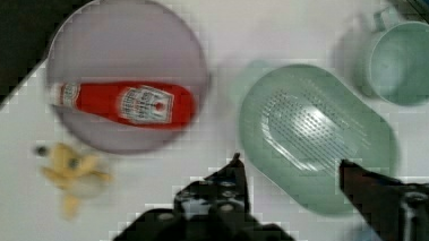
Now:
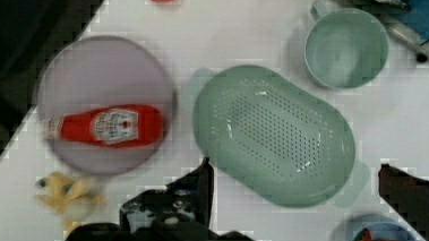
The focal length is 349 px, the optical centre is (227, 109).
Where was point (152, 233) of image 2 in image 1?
on the gripper
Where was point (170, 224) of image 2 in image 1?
on the gripper
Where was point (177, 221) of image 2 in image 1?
on the gripper
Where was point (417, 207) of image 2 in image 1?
on the gripper
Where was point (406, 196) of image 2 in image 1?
on the gripper
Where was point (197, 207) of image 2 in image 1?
on the gripper
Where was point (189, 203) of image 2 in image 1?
on the gripper
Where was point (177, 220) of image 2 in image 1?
on the gripper
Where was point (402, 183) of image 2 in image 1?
on the gripper
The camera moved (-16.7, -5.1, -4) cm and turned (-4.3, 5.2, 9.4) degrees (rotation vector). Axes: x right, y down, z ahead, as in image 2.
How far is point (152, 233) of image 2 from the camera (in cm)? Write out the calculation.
In image 1: it moves with the camera, so can't triangulate
Depth by eye ≈ 10.1 cm
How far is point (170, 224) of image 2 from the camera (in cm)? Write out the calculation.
In image 1: it moves with the camera, so can't triangulate
Depth by eye ≈ 9.9 cm
